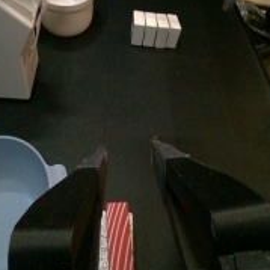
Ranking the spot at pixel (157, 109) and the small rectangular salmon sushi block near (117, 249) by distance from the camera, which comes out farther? spot at pixel (157, 109)
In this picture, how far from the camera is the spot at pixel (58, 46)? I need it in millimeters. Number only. 426
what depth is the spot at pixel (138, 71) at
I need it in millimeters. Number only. 423
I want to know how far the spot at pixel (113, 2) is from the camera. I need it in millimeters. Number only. 518
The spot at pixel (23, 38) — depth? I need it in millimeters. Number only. 304
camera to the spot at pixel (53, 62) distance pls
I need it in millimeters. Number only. 404
